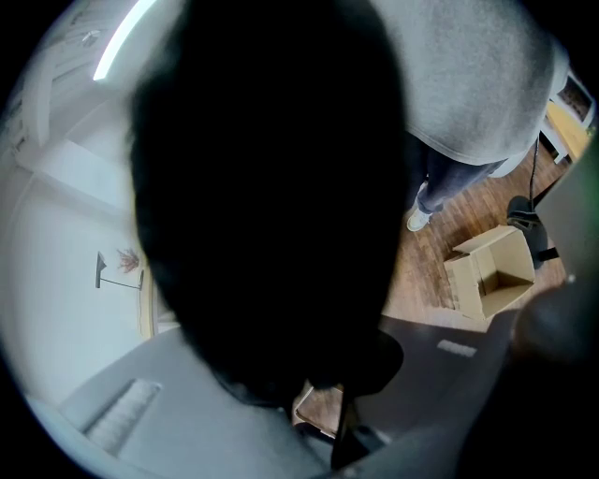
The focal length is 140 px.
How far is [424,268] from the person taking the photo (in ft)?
2.20

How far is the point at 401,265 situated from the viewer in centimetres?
74.1

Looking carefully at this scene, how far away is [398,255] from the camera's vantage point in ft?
2.50

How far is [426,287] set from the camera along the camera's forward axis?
25.17 inches

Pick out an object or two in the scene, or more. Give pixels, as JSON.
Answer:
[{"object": "cardboard box", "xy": [492, 272]}, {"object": "dark backrest", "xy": [271, 205]}]

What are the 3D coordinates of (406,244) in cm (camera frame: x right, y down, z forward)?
(65.9, 5.0, 75.4)

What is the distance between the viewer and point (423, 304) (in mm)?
621

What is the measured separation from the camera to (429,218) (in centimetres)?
71.6

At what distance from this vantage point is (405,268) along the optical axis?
0.72m

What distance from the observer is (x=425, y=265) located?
26.51 inches
